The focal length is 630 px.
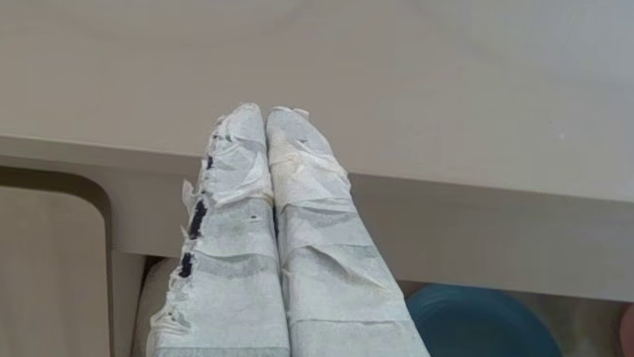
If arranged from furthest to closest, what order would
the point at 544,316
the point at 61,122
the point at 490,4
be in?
1. the point at 544,316
2. the point at 490,4
3. the point at 61,122

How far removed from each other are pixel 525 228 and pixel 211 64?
21.0 centimetres

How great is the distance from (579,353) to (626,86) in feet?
1.545

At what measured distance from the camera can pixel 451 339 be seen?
0.805 m

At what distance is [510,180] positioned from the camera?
14.24 inches

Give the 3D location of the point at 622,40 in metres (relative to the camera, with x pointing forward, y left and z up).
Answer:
(0.517, -0.229, 0.105)

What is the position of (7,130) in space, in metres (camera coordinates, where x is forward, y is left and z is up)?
(0.303, 0.160, 0.025)

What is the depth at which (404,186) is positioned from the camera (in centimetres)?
35.1

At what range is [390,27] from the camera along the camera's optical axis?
46.3cm

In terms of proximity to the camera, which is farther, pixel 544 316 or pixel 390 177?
pixel 544 316

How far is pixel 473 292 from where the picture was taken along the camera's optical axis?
2.744ft

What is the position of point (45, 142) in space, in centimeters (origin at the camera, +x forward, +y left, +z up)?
(30.6, 14.1, 1.9)

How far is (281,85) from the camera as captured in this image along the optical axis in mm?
382

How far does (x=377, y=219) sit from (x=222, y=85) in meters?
0.120

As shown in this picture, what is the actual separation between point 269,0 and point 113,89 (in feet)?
0.523

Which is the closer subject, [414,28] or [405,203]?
[405,203]

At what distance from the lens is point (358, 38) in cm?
44.3

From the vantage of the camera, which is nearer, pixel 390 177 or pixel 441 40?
pixel 390 177

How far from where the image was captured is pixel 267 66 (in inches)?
15.53

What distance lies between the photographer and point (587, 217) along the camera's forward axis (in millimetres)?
382

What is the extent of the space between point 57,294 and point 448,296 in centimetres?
54.9

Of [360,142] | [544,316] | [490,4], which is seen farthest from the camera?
[544,316]
